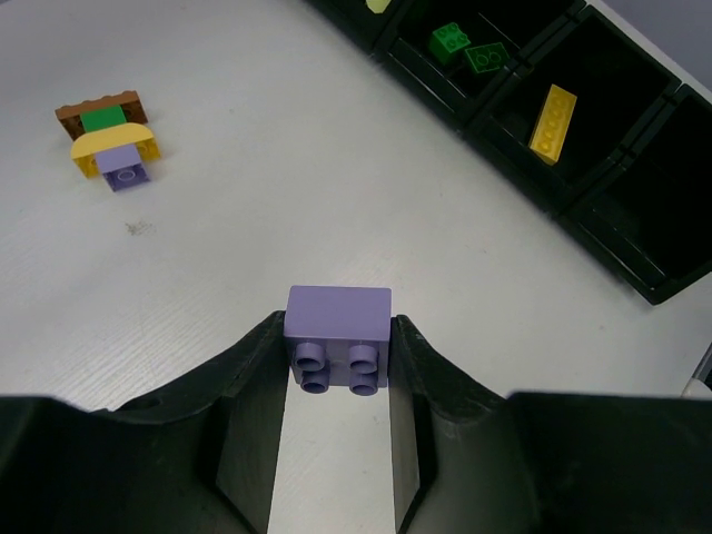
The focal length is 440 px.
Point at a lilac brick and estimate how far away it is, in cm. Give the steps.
Location: (337, 327)
Endpoints: (284, 338), (388, 341)
Apparent size = √((388 - 284)² + (341 - 338)²) = 104 px
True size ≈ 3.0 cm
Distance from the camera = focal length × true size / apparent size = 440 × 3.0 / 104 = 12.7 cm
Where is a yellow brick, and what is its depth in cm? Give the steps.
Location: (554, 119)
Endpoints: (539, 120), (566, 129)
Apparent size = √((566 - 539)² + (129 - 120)²) = 28 px
True size ≈ 3.0 cm
Distance from the camera = focal length × true size / apparent size = 440 × 3.0 / 28 = 47.1 cm
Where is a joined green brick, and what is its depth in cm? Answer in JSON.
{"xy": [487, 58], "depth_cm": 45.1}
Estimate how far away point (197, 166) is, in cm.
37.8
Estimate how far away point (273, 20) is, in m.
0.44
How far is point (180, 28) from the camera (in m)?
0.42
